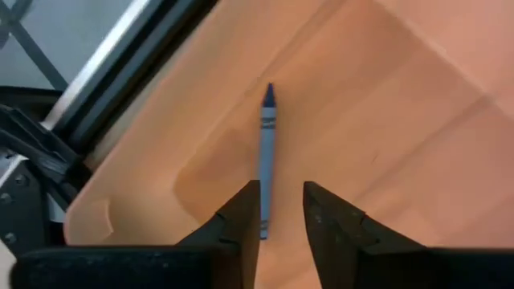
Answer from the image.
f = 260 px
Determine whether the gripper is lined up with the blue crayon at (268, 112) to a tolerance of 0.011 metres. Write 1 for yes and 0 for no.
0
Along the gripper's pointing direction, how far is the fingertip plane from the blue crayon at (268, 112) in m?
roughly 0.045 metres
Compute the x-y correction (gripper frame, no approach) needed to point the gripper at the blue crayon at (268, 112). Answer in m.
left by 0.005 metres, up by 0.024 metres
